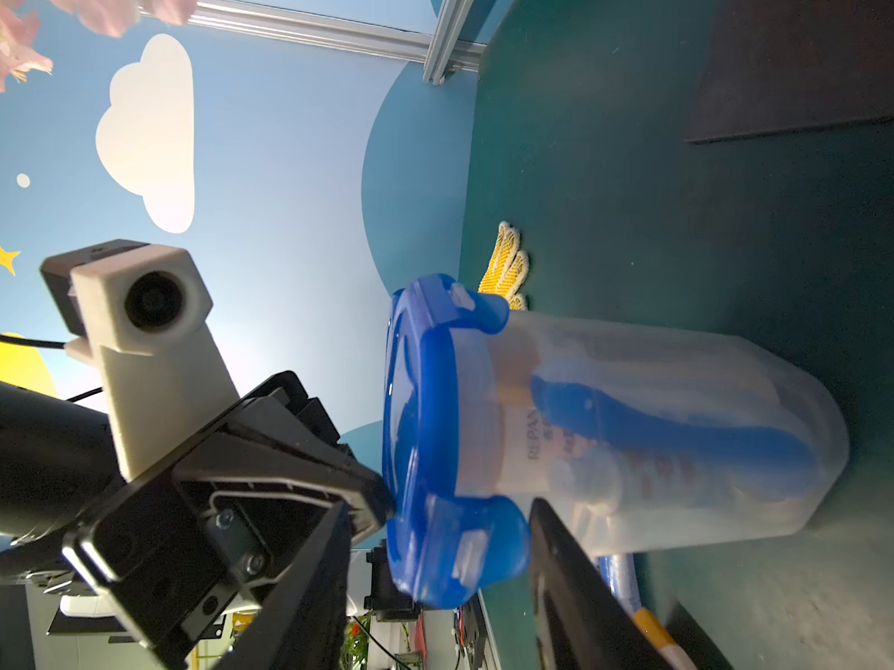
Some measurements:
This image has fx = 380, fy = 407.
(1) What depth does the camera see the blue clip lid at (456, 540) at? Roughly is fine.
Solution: 10 cm
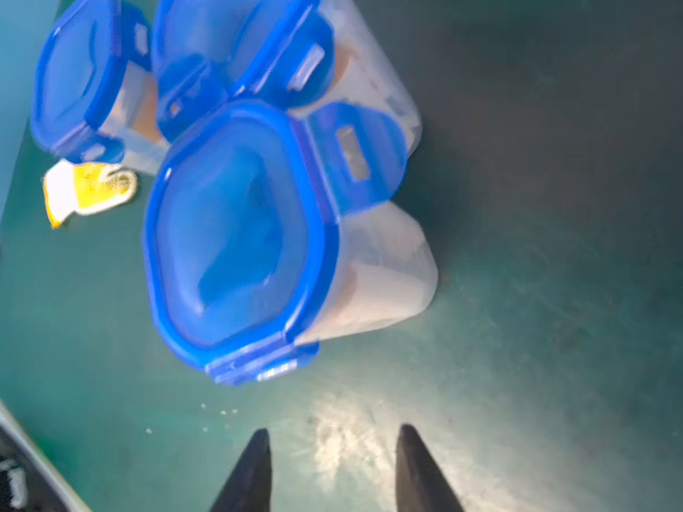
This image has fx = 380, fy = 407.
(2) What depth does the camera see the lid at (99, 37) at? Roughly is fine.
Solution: 20 cm
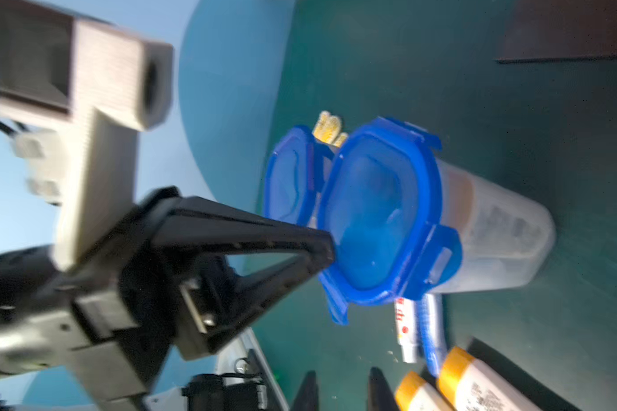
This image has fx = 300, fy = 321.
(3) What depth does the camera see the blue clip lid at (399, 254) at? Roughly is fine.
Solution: 13 cm
